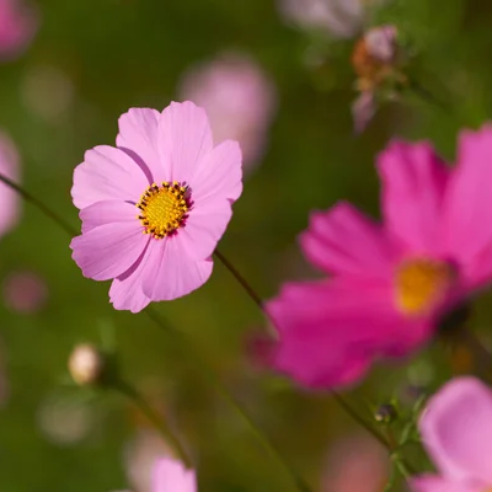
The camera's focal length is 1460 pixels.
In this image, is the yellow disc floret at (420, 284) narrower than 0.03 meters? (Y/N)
Y.
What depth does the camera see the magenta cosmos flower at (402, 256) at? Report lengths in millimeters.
That's 336 millimeters.
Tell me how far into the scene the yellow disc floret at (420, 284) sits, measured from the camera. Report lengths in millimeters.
Estimated at 324 millimeters.
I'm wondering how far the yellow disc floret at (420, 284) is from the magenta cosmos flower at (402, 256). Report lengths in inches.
Around 0.5 inches, point to point.
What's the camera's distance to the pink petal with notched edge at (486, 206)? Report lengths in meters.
That's 0.305 meters.
